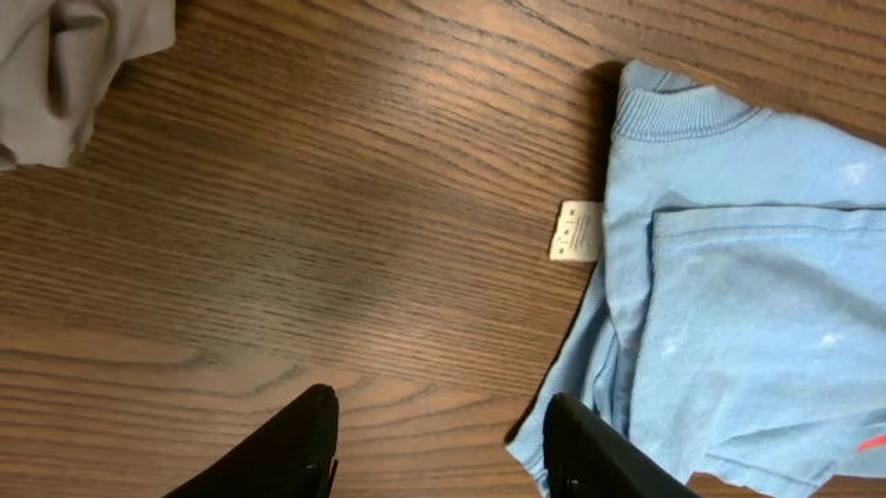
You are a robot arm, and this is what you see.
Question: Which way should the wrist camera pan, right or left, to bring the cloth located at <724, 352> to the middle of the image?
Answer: Right.

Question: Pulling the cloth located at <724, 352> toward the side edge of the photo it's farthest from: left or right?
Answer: Left.

